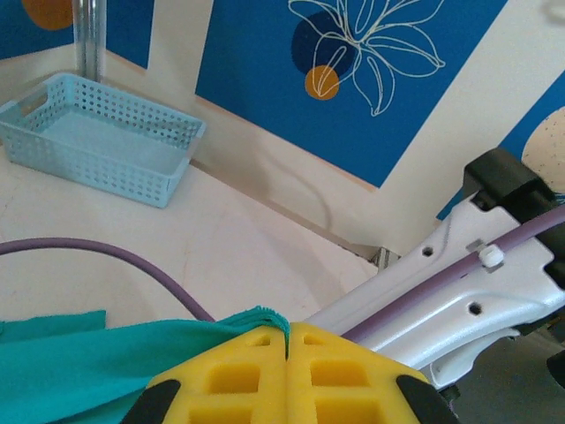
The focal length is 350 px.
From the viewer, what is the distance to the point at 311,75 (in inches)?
23.97

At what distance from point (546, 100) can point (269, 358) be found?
0.631 metres

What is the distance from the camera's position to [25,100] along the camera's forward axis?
58.0 cm

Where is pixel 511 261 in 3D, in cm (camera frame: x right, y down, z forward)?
(10.8, 2.3, 16.3)

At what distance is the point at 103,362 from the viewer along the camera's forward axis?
0.447ft

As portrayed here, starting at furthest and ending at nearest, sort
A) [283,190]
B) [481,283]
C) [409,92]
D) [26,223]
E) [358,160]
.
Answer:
[283,190]
[358,160]
[409,92]
[26,223]
[481,283]

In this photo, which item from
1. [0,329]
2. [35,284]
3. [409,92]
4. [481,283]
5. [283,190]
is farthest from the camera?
[283,190]

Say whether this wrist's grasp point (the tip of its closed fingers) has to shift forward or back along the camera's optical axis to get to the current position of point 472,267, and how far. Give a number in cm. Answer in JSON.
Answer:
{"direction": "forward", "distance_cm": 7.3}

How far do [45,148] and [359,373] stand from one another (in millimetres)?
627

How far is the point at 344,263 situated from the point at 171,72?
511 millimetres

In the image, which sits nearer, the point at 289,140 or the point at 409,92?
the point at 409,92

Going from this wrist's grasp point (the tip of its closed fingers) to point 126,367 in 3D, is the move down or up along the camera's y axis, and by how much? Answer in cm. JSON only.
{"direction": "down", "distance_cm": 2.6}

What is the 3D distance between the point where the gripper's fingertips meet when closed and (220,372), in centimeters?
2.6

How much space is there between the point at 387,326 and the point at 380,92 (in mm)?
502

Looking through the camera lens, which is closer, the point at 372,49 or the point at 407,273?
the point at 407,273

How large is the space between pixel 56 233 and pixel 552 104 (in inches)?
30.28

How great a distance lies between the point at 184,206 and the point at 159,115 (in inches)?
8.36

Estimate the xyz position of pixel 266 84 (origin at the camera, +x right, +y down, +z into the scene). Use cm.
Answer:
(-3.1, -23.6, 64.3)

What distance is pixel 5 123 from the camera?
0.520m

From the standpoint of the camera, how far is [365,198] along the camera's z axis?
70.8cm

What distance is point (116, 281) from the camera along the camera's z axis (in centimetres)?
49.2

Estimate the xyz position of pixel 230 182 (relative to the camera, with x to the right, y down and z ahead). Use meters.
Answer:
(-0.116, -0.065, 0.773)

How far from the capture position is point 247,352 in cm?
7.4

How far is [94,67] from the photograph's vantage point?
0.716 m

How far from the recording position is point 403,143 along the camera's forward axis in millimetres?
623

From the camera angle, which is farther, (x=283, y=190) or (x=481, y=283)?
(x=283, y=190)

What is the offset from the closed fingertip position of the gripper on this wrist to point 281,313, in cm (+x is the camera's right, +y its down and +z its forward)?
(-0.4, 12.6, 45.8)
